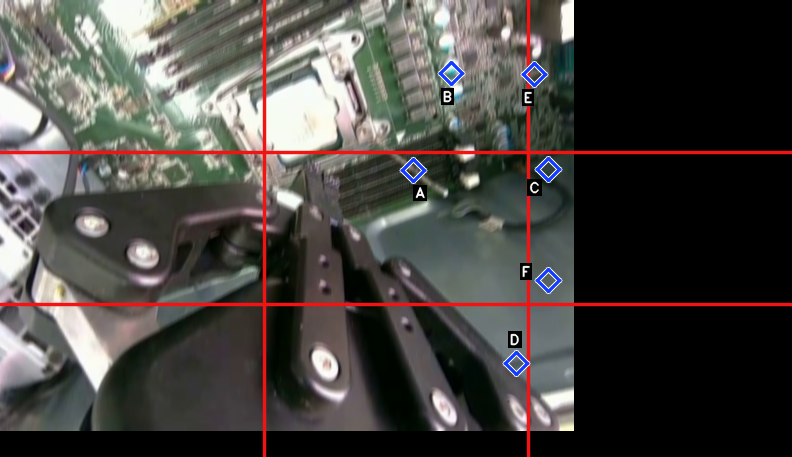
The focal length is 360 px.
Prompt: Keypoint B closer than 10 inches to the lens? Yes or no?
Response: Yes.

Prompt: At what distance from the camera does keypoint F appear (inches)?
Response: ~6.6 inches.

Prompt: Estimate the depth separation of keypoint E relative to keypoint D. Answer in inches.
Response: ~2.4 inches.

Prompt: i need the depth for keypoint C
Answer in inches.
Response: ~8.8 inches.

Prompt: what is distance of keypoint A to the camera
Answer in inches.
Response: ~9.3 inches.

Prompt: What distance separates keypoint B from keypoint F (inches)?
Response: ~4.7 inches.

